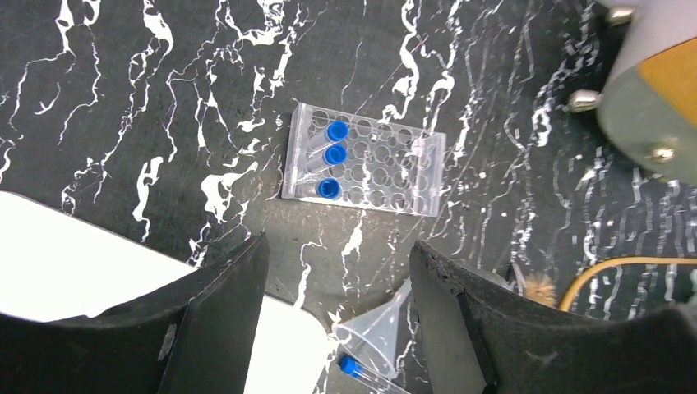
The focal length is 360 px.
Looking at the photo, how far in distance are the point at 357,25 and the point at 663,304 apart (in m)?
0.50

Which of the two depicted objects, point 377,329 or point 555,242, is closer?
point 377,329

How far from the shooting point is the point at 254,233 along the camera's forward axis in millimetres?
298

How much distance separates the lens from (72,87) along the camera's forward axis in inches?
10.31

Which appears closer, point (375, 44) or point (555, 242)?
point (375, 44)

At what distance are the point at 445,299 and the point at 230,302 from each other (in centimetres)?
6.1

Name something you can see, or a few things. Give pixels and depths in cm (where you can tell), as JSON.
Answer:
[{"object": "clear grid tube rack", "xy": [374, 164]}, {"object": "loose blue-capped tube", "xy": [352, 368], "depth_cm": 30.9}, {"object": "clear funnel", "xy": [385, 327]}]

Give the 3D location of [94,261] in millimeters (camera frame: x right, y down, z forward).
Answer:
(-180, 44, 256)

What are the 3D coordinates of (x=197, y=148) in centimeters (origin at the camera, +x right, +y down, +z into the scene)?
(-11.7, -4.2, 28.6)

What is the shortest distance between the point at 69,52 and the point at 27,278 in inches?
6.54

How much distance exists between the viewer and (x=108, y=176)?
0.27m

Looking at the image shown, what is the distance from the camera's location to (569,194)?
1.313 feet

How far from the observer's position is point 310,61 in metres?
0.32

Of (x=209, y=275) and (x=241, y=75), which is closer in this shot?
(x=209, y=275)

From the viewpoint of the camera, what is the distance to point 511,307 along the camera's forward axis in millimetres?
78

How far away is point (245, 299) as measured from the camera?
4.57 inches

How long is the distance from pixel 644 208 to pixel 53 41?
24.74 inches

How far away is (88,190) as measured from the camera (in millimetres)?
263
